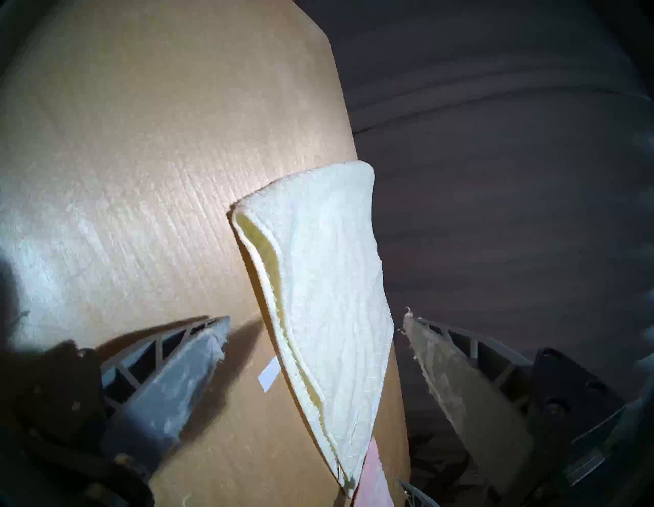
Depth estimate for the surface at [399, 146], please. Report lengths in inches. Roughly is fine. About 36in
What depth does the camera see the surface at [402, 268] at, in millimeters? About 1051mm
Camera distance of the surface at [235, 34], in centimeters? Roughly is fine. About 16cm
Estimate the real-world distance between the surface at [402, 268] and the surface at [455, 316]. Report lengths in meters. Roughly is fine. About 0.31m
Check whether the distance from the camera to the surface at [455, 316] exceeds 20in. Yes
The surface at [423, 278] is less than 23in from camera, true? No
